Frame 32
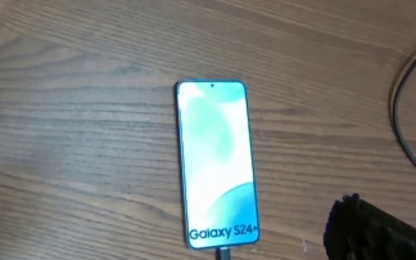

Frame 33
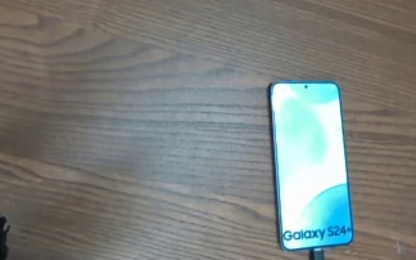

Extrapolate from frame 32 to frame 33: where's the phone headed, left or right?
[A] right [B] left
[A] right
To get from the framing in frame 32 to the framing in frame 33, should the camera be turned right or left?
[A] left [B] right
[A] left
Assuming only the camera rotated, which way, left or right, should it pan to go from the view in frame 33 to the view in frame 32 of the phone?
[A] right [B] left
[A] right
